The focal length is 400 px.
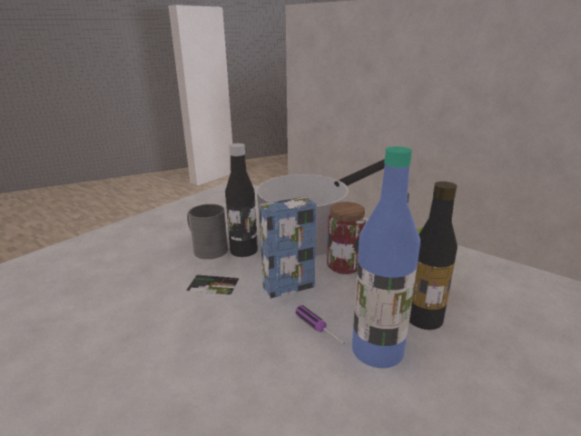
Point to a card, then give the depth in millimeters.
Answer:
(212, 284), 744 millimeters

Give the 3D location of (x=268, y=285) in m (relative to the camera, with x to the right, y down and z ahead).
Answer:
(-0.039, 0.119, 0.698)

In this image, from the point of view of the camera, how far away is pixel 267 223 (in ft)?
2.103

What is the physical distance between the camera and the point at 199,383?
1.753ft

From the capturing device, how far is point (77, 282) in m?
0.758

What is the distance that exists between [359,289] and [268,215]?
0.628ft

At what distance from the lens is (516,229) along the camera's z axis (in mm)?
1046

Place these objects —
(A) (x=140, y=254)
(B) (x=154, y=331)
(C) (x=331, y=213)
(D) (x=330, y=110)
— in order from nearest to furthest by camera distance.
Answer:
(B) (x=154, y=331) < (C) (x=331, y=213) < (A) (x=140, y=254) < (D) (x=330, y=110)

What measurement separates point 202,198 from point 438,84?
71.2 cm

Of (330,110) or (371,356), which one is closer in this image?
(371,356)

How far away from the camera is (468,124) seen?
103.6 cm

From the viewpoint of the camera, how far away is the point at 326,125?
132.2 centimetres

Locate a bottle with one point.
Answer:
[386,269]

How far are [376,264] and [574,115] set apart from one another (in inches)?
28.27

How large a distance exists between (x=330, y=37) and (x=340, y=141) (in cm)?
31.4

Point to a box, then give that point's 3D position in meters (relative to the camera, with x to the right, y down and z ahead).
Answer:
[288,245], at (-0.004, 0.047, 0.674)

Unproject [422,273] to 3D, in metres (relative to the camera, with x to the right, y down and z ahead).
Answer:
(0.196, 0.083, 0.592)

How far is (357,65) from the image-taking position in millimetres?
1181

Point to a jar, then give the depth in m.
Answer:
(344, 236), 0.731 m

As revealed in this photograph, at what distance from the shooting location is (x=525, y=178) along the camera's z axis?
39.10 inches

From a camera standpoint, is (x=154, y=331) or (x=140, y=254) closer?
(x=154, y=331)
